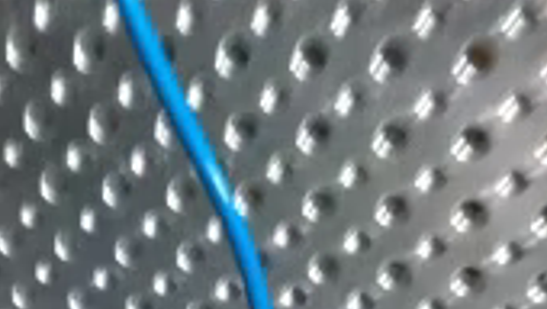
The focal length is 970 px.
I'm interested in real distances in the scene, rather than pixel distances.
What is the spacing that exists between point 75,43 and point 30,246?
0.07 metres

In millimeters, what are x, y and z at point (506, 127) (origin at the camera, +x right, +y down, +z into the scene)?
(56, -6, 234)

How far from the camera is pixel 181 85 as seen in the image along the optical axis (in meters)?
0.26

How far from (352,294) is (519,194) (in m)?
0.06

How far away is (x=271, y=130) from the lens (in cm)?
25.4

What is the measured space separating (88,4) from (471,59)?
0.319 ft

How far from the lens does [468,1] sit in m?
0.22

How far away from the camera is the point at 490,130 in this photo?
9.31 inches

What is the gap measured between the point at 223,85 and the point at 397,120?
45 mm

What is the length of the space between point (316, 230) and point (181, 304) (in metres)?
0.05

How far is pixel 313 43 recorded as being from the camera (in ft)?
0.79

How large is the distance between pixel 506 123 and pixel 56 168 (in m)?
0.13

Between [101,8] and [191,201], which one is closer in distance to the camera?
[101,8]

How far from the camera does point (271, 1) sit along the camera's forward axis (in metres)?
0.24

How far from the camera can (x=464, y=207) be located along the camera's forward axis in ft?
0.81

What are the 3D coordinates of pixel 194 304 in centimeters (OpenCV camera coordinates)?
(-2.4, 4.5, 28.8)

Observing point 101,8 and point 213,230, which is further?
point 213,230

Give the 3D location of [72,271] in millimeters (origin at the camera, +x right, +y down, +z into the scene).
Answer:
(-62, 36, 296)

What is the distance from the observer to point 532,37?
0.734ft

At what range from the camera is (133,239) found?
284 mm
